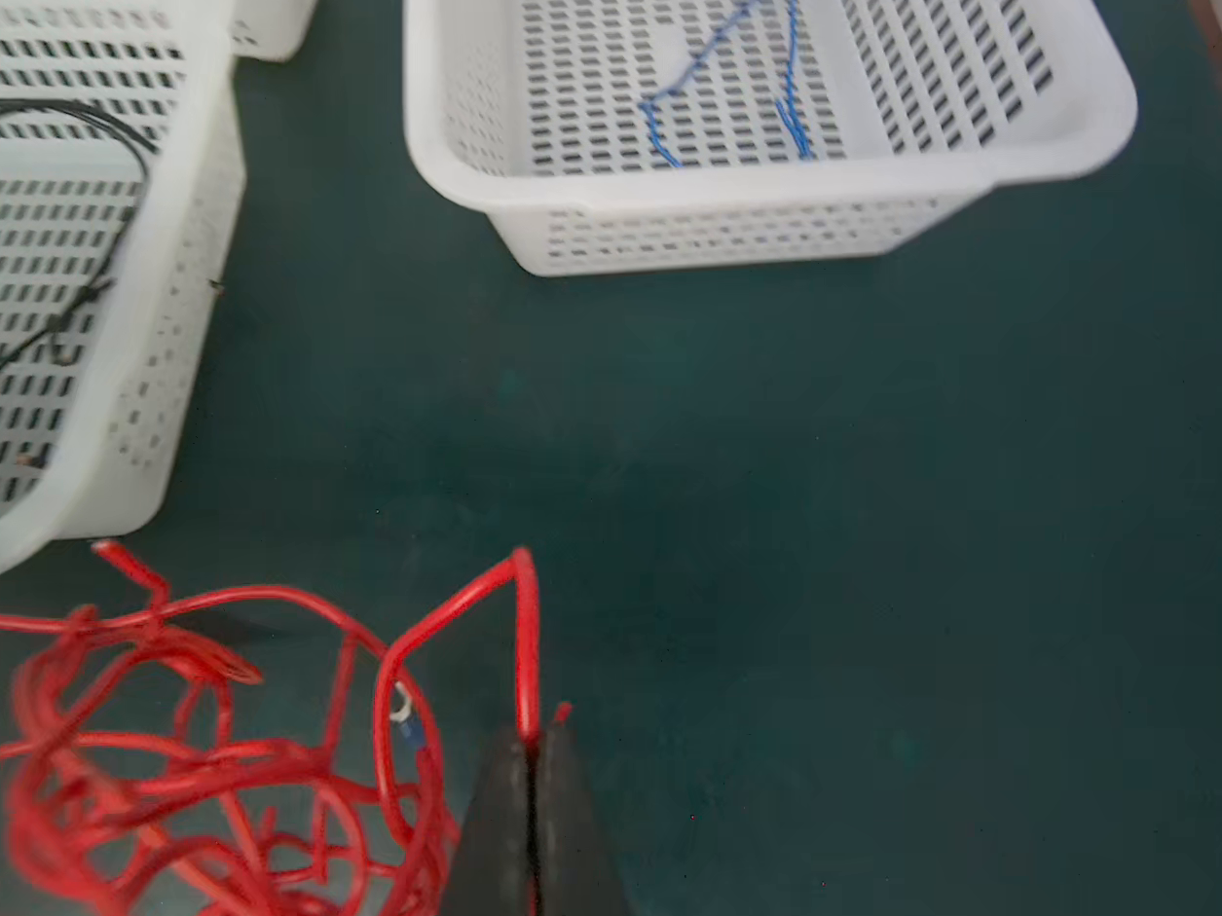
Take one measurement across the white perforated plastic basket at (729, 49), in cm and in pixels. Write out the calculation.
Actual span: about 26.5 cm
Edge pixels: (405, 49), (1114, 49)
Apparent span = 1114 - 405 = 709 px
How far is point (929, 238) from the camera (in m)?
0.34
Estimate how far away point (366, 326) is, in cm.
32.9
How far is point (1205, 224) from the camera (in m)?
0.34
